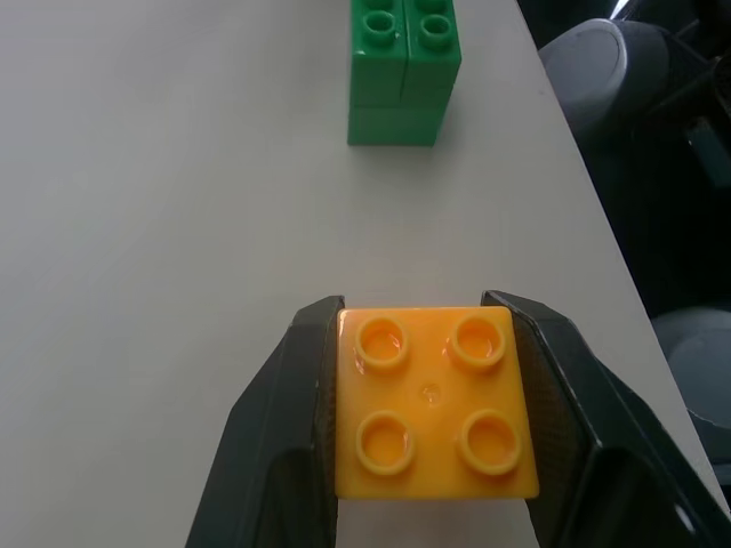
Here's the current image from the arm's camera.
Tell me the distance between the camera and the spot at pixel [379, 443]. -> 2.9 in
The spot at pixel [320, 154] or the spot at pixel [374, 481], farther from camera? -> the spot at pixel [320, 154]
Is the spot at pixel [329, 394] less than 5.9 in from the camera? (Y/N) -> Y
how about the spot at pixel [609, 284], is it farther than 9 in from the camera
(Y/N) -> N
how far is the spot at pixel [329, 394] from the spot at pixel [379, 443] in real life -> 0.4 in
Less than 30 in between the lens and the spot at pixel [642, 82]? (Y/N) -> Y
